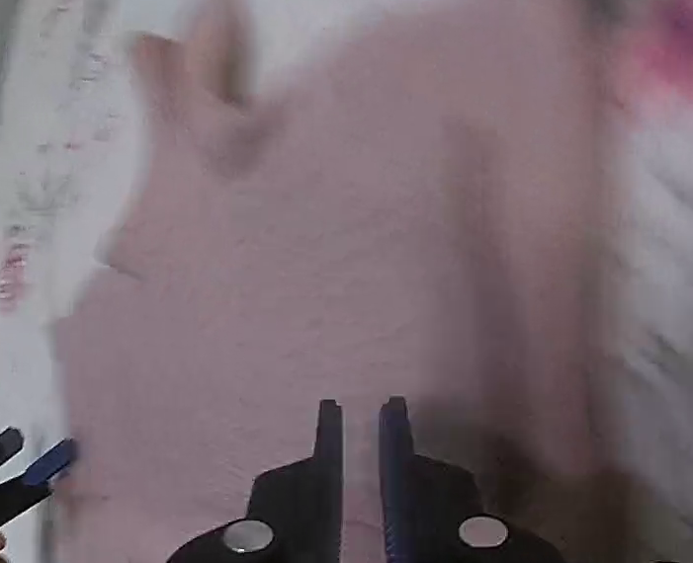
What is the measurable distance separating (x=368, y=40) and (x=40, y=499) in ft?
1.479

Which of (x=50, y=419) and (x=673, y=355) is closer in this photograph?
(x=673, y=355)

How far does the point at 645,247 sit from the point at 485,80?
62 millimetres

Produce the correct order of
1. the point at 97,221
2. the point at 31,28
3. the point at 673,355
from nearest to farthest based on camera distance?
the point at 673,355 → the point at 97,221 → the point at 31,28

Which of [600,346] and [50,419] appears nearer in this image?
[600,346]

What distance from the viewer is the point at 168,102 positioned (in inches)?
14.20

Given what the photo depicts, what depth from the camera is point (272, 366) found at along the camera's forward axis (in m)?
0.223

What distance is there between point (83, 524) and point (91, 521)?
0.019 meters

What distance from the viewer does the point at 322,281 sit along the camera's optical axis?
0.658ft

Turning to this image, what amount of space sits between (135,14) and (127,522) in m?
0.409

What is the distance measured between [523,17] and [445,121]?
3.5 centimetres

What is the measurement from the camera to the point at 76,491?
16.22 inches

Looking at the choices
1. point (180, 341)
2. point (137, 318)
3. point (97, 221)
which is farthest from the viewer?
point (97, 221)

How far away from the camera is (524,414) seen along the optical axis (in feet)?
0.399

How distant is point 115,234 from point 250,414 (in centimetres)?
23.9

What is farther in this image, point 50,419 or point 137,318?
point 50,419

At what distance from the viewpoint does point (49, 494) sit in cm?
44.3

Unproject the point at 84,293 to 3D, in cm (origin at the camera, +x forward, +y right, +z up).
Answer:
(45.0, -20.8, -1.1)

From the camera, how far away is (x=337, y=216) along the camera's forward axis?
7.66 inches

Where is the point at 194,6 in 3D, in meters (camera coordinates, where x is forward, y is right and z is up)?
(0.355, -0.099, 0.178)

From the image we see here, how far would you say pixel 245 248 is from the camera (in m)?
0.250

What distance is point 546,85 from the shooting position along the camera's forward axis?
12.6 cm

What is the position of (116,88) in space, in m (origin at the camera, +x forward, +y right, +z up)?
(0.477, -0.200, 0.165)
